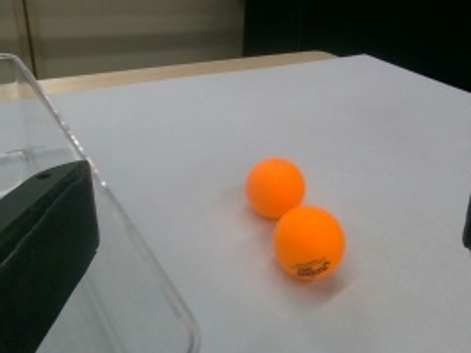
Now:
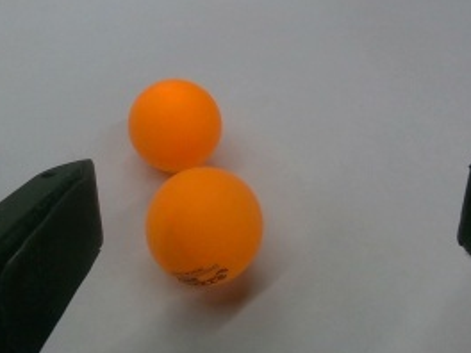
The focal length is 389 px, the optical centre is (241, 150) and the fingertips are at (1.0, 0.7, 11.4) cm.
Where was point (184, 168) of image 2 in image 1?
[290, 210]
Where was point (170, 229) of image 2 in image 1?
[290, 239]
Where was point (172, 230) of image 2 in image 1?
[292, 239]
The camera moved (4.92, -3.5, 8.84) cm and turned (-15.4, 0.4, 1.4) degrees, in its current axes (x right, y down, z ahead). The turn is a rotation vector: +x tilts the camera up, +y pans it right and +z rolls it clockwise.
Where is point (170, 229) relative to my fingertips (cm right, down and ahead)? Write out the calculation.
Same point in image 1: (290, 239)
Lens distortion: small
With the camera's turn undone = (290, 239) rotated by (15.4, -0.4, -1.4) degrees = (287, 132)
Disparity in x = 287 - 170 = 117 px
Pixels from centre = 287 - 241 = 46 px
Depth = (focal length × move right - pixels from centre × move ahead) / disparity = (389 × 4.92 - 46 × 8.84) / 117 = (1913.88 - 406.64) / 117 = 1507.24 / 117 = 12.9 cm
Right of the camera = (x - centre x) × depth / focal length = (170 - 241) × 12.9 / 389 = -2.4 cm
Down from the camera = (y - centre y) × depth / focal length = (229 - 150) × 12.9 / 389 = 2.6 cm
Offset = (right, down, depth) - fingertips = (-2.4, 2.6, 12.9) - (1.0, 0.7, 11.4) = (-3.4, 1.9, 1.5) cm
Between the fingers? no
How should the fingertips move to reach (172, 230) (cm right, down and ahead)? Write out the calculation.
Same point in image 1: (292, 239)
Lens distortion: small
With the camera's turn undone = (292, 239) rotated by (15.4, -0.4, -1.4) degrees = (289, 132)
Disparity in x = 289 - 172 = 117 px
Pixels from centre = 289 - 241 = 48 px
Depth = (focal length × move right - pixels from centre × move ahead) / disparity = (389 × 4.92 - 48 × 8.84) / 117 = (1913.88 - 424.32) / 117 = 1489.56 / 117 = 12.7 cm
Right of the camera = (x - centre x) × depth / focal length = (172 - 241) × 12.7 / 389 = -2.3 cm
Down from the camera = (y - centre y) × depth / focal length = (230 - 150) × 12.7 / 389 = 2.6 cm
Offset = (right, down, depth) - fingertips = (-2.3, 2.6, 12.7) - (1.0, 0.7, 11.4) = (-3.3, 1.9, 1.3) cm
Between the fingers? no
